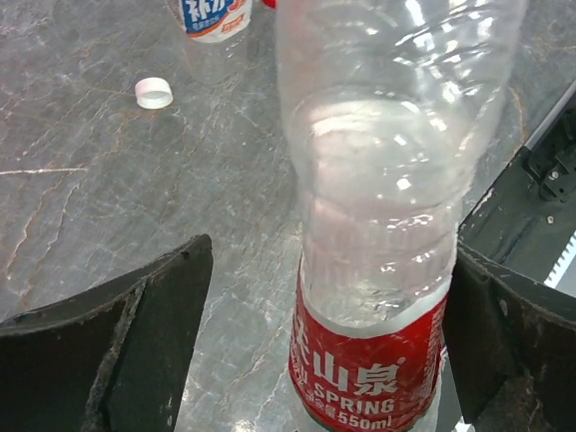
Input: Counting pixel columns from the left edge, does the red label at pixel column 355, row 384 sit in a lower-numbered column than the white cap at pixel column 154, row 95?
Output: No
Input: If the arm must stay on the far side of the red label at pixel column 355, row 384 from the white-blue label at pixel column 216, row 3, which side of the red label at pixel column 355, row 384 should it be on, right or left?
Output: Right
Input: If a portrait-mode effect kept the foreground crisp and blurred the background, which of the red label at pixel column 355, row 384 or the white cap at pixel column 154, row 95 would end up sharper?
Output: The red label
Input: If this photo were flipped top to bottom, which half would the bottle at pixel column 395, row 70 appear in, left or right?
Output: Right
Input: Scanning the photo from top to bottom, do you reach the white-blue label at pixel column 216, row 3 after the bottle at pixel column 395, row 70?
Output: No
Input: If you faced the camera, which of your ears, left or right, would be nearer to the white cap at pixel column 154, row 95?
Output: Right
